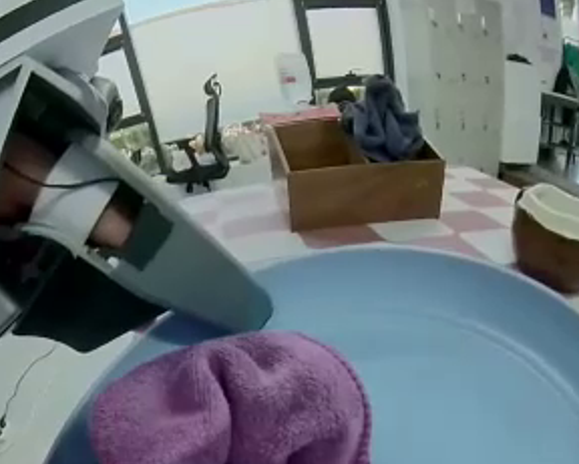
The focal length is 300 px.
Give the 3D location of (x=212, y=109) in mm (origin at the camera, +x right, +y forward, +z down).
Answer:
(-603, 2609, -1074)

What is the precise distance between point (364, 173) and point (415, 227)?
0.280ft

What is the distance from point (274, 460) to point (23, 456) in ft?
4.374

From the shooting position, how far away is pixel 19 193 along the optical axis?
0.231ft

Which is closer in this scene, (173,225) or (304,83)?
(173,225)

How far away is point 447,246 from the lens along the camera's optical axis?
33.4cm

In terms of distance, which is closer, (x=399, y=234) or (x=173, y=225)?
(x=173, y=225)

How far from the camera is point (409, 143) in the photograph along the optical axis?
0.379 meters

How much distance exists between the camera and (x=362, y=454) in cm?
9.6

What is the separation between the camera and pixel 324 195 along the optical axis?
1.224 ft

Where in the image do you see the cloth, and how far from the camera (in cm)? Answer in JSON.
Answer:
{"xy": [228, 420], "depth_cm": 8.2}

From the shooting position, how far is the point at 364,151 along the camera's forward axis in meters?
0.383

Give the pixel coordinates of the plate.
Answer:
(509, 420)

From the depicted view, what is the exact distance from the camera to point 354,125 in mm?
388

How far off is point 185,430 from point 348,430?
58 mm

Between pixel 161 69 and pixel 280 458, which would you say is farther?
pixel 161 69

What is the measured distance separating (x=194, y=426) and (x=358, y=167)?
1.101ft

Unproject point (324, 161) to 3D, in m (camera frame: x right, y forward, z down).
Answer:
(0.051, 0.460, -0.099)

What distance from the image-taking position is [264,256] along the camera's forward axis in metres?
0.329
